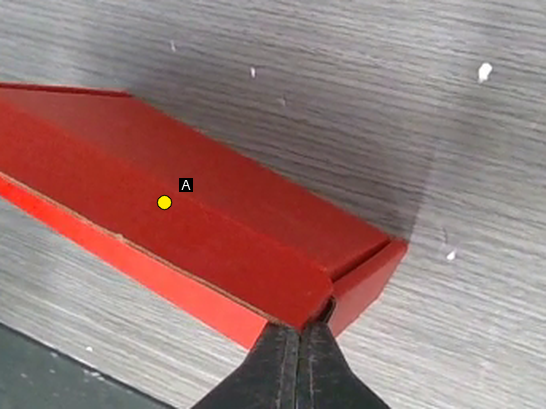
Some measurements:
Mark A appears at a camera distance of 6.2 inches.
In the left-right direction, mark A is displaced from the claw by 1.3 inches to the left.
